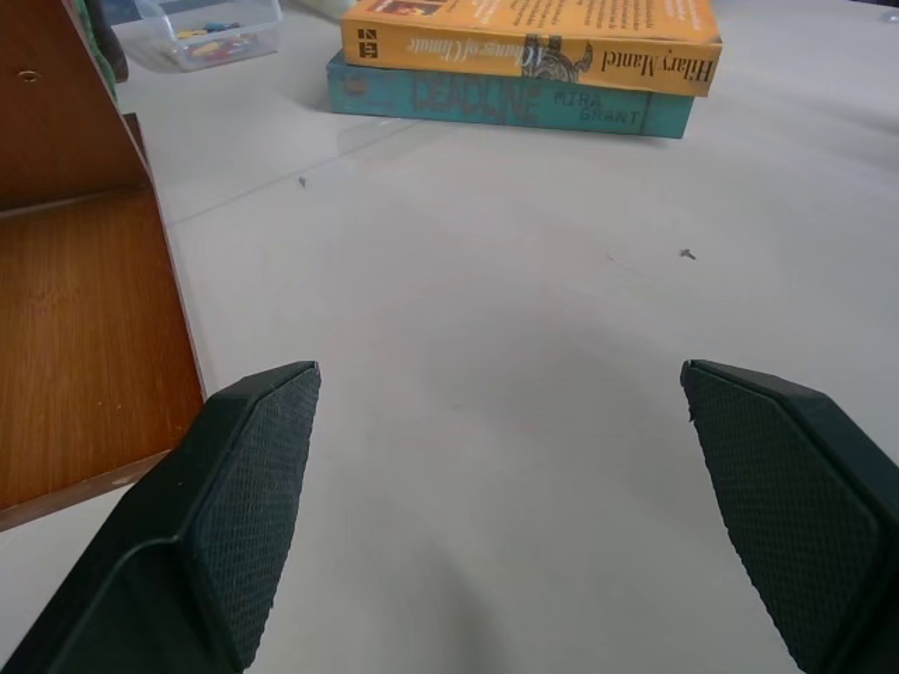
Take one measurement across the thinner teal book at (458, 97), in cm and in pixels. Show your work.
Actual span ~ 23.3 cm
Edges: (328, 80), (685, 127)
Span in the image = sqrt((685 - 328)**2 + (127 - 80)**2) = 360 px
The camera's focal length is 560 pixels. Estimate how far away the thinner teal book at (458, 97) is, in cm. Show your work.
Depth = focal length * actual span / span in the image = 560 * 23.3 / 360 = 36.2 cm
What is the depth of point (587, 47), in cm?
32.0
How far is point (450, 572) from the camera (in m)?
0.15
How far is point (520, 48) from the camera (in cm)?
32.9
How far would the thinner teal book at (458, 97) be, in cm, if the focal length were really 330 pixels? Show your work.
Depth = focal length * actual span / span in the image = 330 * 23.3 / 360 = 21.4 cm
